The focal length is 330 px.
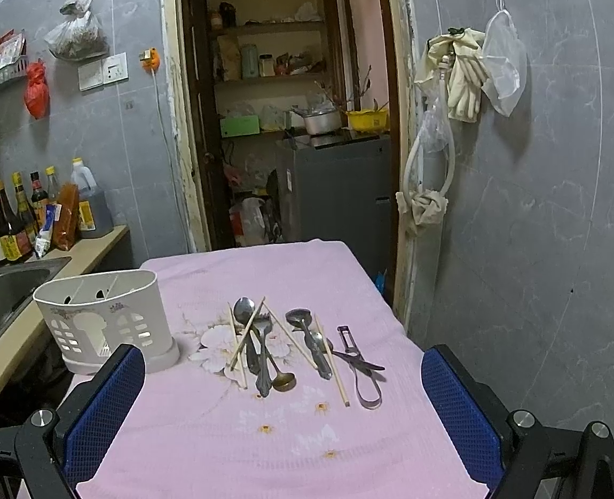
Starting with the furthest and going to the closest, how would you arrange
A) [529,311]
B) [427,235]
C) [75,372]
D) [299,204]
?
[299,204]
[427,235]
[529,311]
[75,372]

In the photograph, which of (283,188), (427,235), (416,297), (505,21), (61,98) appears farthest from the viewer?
(283,188)

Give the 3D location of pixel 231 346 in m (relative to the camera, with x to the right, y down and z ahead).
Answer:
(-0.103, 0.135, 0.436)

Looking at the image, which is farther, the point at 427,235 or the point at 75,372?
the point at 427,235

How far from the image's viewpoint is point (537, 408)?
59.6 centimetres

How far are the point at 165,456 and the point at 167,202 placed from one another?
0.83 m

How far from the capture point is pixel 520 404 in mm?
669

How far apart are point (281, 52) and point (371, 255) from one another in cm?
153.4

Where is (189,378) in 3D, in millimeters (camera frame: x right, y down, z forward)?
(-147, 165, 378)

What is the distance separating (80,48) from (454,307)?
1.45m

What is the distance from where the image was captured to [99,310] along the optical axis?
0.33 m

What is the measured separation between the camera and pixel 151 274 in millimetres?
385

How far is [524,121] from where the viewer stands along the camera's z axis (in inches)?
23.66

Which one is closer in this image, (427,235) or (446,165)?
(446,165)

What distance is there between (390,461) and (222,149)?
2069mm

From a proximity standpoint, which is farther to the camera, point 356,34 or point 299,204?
point 356,34

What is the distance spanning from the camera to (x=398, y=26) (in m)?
0.85

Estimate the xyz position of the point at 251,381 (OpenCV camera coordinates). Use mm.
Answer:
(-66, 161, 375)

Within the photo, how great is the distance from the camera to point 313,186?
1371mm

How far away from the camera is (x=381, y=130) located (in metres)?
1.45

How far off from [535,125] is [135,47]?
3.547 ft

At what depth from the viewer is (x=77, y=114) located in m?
0.78

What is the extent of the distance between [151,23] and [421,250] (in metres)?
1.17
